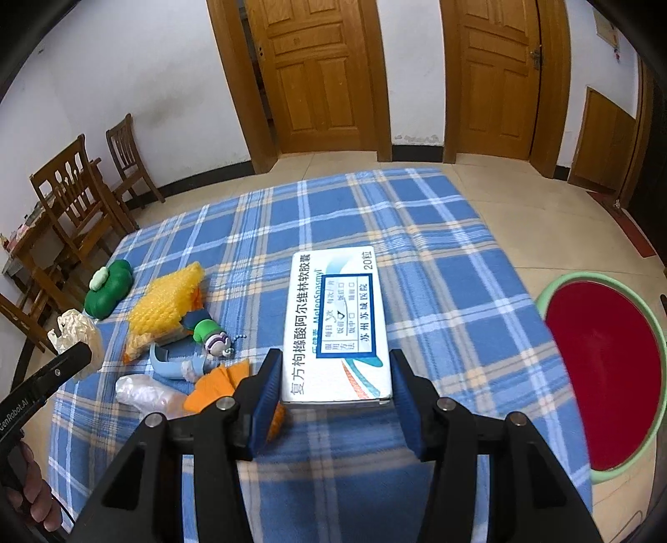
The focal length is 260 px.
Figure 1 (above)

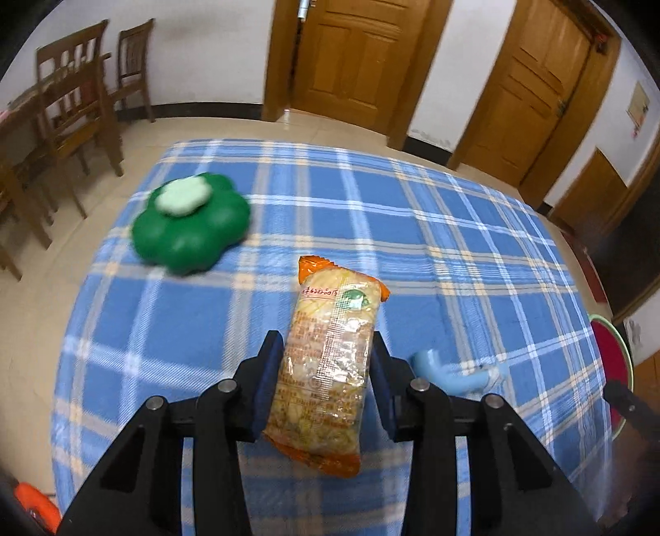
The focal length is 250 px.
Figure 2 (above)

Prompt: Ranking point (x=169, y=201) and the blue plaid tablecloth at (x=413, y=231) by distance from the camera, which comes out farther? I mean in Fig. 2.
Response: The blue plaid tablecloth at (x=413, y=231).

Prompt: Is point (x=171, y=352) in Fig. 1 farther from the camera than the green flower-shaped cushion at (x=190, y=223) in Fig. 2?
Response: Yes.

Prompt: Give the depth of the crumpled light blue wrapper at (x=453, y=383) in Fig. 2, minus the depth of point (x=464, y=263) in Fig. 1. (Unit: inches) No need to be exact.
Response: -3in.

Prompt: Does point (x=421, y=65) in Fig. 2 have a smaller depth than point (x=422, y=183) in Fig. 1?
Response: No.

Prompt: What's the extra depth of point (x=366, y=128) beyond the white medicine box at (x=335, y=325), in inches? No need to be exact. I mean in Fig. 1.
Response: 56in.

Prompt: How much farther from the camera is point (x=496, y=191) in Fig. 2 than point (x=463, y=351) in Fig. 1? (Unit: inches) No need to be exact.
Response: 6in.

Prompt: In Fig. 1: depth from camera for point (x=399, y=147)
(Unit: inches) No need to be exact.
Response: 57in.

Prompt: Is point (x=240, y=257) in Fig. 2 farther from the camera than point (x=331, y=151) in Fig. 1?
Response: No.

